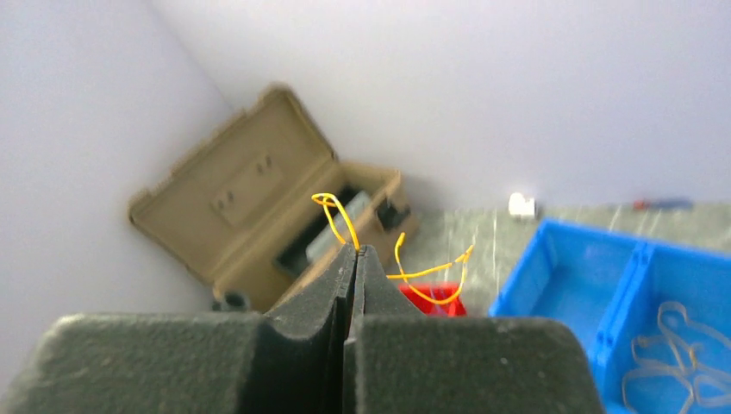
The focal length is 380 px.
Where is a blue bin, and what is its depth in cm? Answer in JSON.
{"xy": [595, 278], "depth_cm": 63.3}
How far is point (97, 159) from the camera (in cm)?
71.5
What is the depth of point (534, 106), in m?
0.658
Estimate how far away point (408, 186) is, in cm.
94.5
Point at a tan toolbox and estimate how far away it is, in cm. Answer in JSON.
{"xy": [232, 215], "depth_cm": 85.9}
